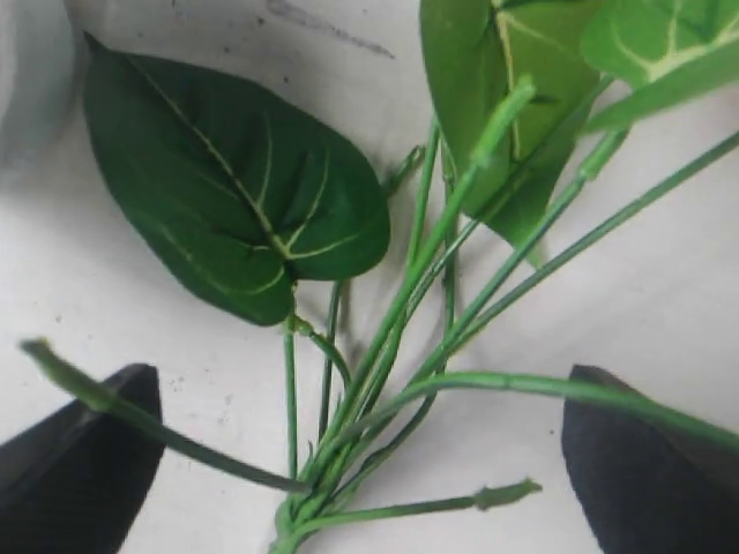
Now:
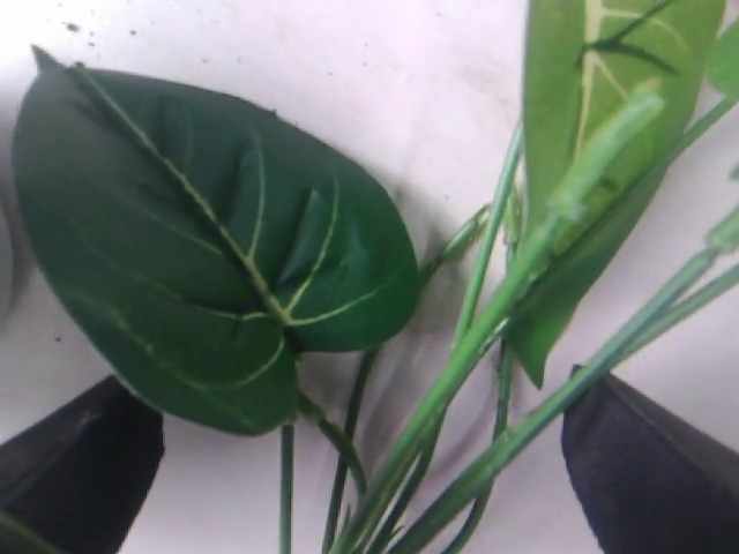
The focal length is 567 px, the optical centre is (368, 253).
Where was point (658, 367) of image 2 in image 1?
[595, 223]
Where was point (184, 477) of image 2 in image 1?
[212, 311]
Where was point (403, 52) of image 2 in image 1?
out of view
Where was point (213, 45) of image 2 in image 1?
out of view
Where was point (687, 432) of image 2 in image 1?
on the gripper
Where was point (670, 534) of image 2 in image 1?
on the gripper
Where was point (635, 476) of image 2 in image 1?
on the gripper
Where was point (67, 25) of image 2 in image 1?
out of view
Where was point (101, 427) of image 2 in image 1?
on the gripper
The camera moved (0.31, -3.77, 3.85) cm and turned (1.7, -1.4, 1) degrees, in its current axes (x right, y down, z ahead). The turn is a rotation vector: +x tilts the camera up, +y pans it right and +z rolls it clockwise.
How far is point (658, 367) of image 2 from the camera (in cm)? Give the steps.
In image 1: (595, 223)
Lens distortion: small
With the camera's turn undone = (595, 223) rotated by (-1.7, 1.4, -1) degrees = (611, 236)
Shift in y = 236 - 367 = -131 px
Pixels from centre = 236 - 253 = -17 px
Depth = (focal length * move down - pixels from centre * move ahead) / shift = (567 * (-3.77) - (-17) * 3.85) / (-131) = (-2137.59 - (-65.45)) / (-131) = -2072.14 / (-131) = 15.8 cm
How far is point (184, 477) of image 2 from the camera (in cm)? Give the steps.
In image 1: (212, 311)
Lens distortion: small
With the camera's turn undone = (212, 311) rotated by (-1.7, 1.4, -1) degrees = (227, 330)
Shift in y = 330 - 477 = -147 px
Pixels from centre = 330 - 253 = 77 px
Depth = (focal length * move down - pixels from centre * move ahead) / shift = (567 * (-3.77) - 77 * 3.85) / (-147) = (-2137.59 - 296.45) / (-147) = -2434.04 / (-147) = 16.6 cm
